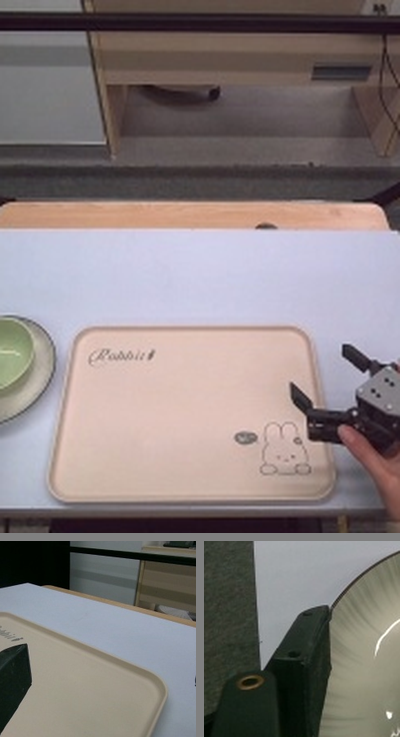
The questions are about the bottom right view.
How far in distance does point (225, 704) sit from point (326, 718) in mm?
86

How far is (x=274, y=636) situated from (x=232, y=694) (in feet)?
0.382

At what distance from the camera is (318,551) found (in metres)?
0.207

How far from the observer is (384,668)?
15.9 centimetres

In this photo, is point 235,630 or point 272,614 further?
point 235,630

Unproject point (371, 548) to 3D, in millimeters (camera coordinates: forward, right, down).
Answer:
(201, 48, -63)

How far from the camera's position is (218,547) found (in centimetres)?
107.3

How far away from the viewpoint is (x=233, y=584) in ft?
3.249

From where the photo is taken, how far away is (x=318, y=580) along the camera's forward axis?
196mm

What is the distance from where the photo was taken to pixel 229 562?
1.035 metres

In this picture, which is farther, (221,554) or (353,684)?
(221,554)

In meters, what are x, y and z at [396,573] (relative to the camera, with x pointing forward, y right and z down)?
(0.160, 0.052, -0.036)

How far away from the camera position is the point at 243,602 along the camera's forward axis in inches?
37.45

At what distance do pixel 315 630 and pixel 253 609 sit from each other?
2.829ft

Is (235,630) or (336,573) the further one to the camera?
(235,630)

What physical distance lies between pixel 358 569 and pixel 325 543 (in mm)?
33

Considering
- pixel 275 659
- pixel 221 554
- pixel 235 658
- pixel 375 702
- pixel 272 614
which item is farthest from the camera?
pixel 221 554

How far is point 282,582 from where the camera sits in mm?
200

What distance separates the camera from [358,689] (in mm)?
153

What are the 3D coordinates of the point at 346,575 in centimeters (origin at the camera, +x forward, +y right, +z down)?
(19.5, 2.9, -4.2)

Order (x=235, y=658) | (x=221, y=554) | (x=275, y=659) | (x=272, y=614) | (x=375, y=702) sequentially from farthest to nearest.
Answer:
(x=221, y=554), (x=235, y=658), (x=272, y=614), (x=375, y=702), (x=275, y=659)

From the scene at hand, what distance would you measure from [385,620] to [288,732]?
0.333ft
